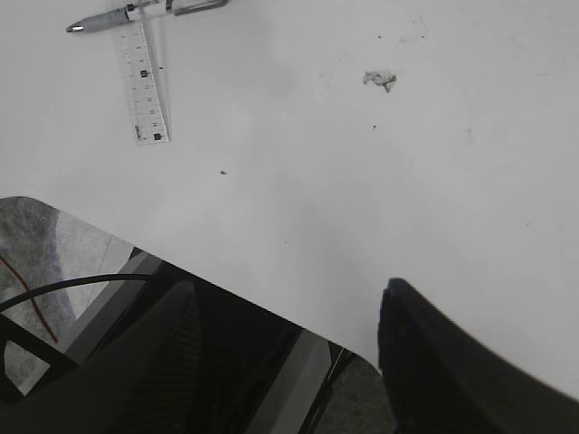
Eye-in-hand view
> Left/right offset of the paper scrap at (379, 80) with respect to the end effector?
Estimate: 74 mm right.
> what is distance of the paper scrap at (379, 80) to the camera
I'd estimate 334 mm.
